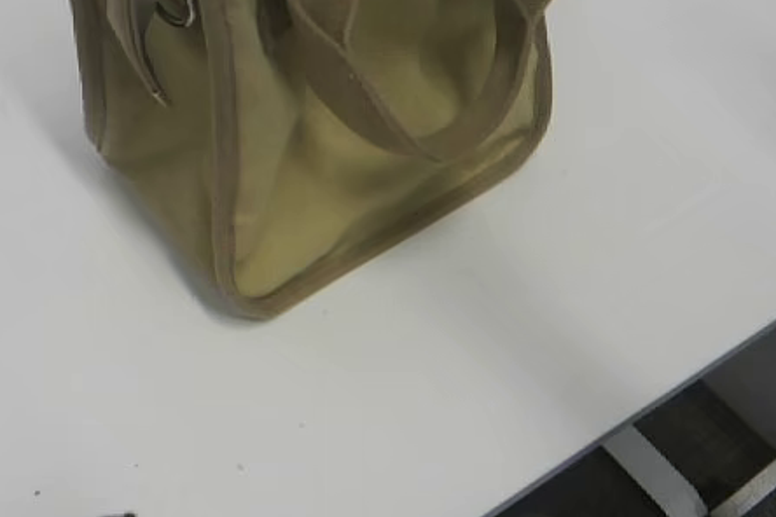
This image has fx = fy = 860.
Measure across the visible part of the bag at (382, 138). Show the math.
Real span ≈ 22.9 cm
Endpoints: (91, 138), (539, 138)
Span in the image = 539 − 91 = 448 px
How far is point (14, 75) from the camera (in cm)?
51.5
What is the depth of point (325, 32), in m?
0.312
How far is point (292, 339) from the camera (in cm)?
41.7
